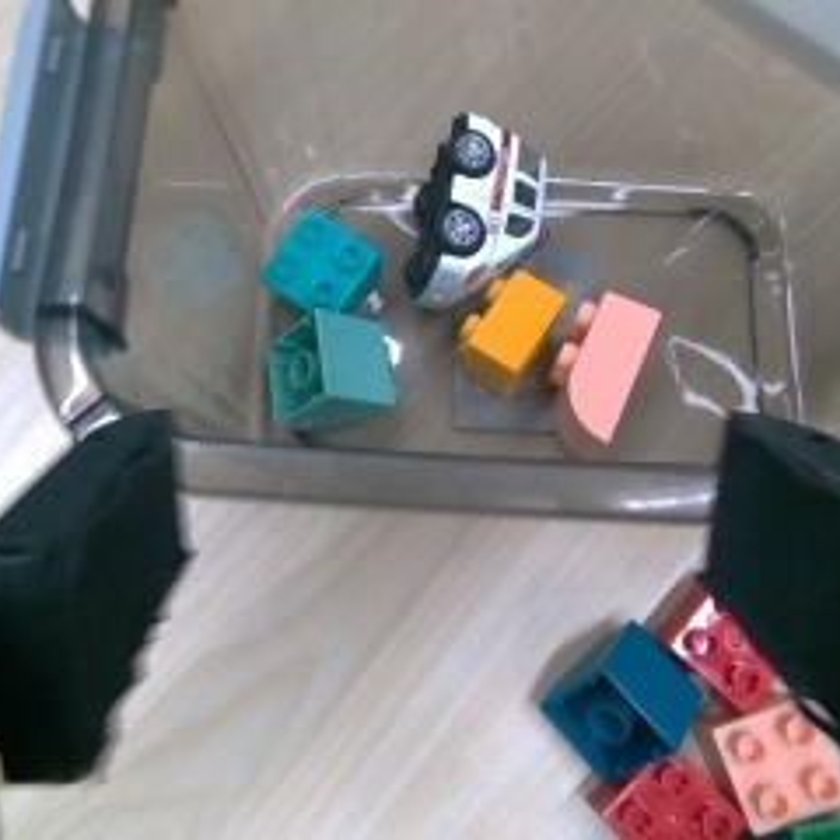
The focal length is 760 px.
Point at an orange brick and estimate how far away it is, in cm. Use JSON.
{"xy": [509, 327], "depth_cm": 24.7}
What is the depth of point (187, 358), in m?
0.212
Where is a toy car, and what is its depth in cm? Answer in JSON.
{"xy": [481, 211], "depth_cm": 24.6}
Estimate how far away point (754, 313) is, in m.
0.282
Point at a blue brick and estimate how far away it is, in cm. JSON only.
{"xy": [617, 694], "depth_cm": 23.4}
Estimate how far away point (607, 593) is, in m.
0.261
